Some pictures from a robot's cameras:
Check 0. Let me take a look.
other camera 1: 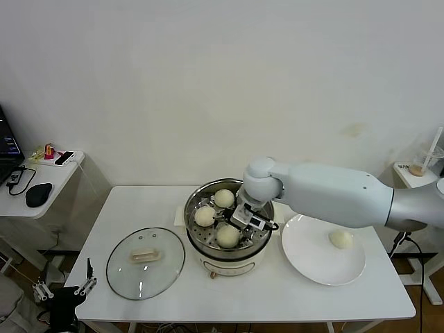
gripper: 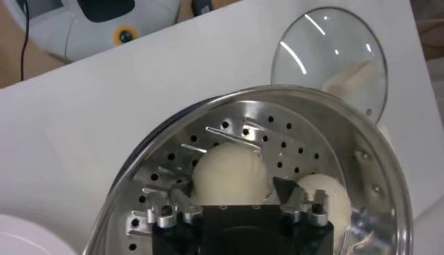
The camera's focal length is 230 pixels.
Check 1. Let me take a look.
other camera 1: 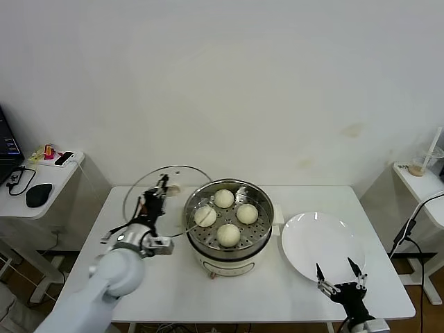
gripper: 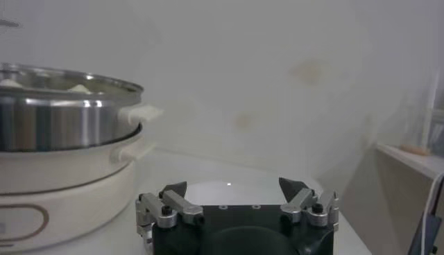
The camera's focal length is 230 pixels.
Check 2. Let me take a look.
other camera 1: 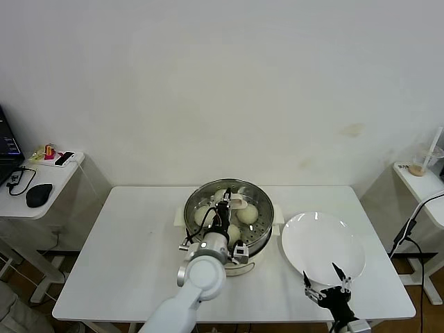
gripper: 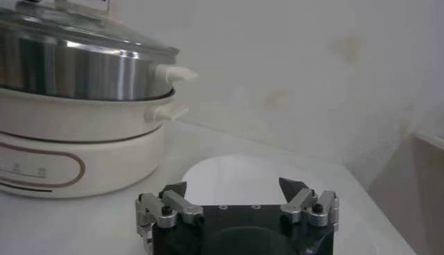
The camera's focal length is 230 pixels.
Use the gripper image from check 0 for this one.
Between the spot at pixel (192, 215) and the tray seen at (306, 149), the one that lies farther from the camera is the tray seen at (306, 149).
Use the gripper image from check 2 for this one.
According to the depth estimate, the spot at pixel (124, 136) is 31.7cm from the camera.
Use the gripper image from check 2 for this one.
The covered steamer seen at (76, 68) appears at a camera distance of 25.0cm.
